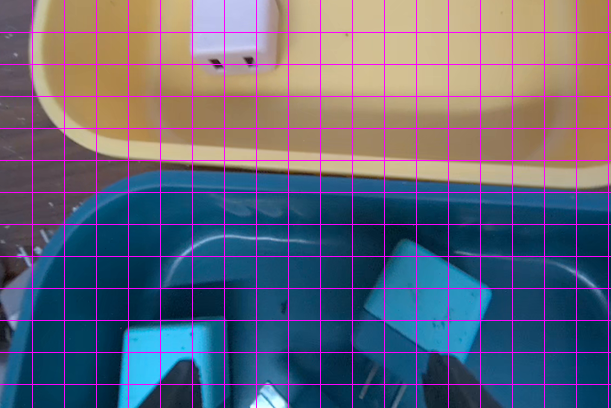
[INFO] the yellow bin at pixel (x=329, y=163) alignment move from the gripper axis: Right by 0.8 cm / up by 3.3 cm
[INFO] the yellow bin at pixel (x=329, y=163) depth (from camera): 12.7 cm
